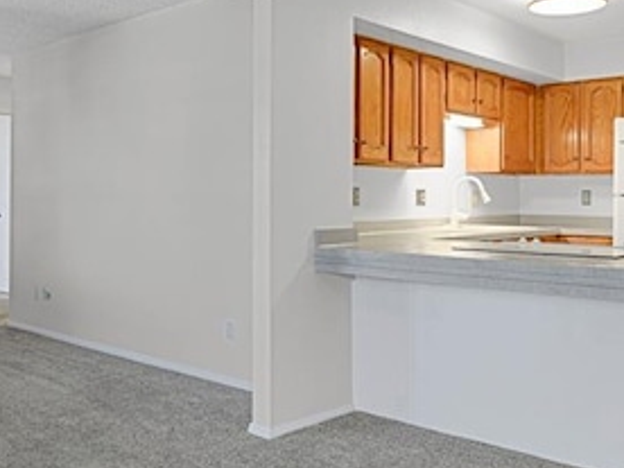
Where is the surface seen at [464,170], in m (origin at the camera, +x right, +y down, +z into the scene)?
(1.22, -0.51, 6.05)

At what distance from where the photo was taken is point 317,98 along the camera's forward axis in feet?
12.8

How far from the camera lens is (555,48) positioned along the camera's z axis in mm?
6182

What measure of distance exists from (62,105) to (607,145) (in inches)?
177

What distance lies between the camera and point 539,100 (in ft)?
21.3

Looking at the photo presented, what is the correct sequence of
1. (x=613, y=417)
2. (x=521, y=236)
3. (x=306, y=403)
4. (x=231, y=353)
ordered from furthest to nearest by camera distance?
(x=521, y=236)
(x=231, y=353)
(x=306, y=403)
(x=613, y=417)

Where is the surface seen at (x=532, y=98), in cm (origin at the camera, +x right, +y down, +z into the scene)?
(187, -117, 644)

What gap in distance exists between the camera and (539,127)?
6503 millimetres

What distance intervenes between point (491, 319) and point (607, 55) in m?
3.41

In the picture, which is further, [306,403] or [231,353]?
[231,353]

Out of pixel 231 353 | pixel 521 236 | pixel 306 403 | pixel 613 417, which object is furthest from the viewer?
pixel 521 236

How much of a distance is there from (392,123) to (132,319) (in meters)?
2.42

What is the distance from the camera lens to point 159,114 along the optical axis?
529 cm

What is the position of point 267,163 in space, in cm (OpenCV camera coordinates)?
(-22, -35, 368)

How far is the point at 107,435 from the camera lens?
376 cm

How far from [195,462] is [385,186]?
245 cm

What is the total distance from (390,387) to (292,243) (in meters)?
0.97

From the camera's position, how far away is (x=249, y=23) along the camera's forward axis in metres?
4.63

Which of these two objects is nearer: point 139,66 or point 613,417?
point 613,417

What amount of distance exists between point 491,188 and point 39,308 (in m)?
4.03

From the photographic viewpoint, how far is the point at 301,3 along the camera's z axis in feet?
12.4

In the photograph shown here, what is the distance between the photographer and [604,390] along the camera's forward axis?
3.34 m

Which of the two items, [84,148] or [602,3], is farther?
[84,148]
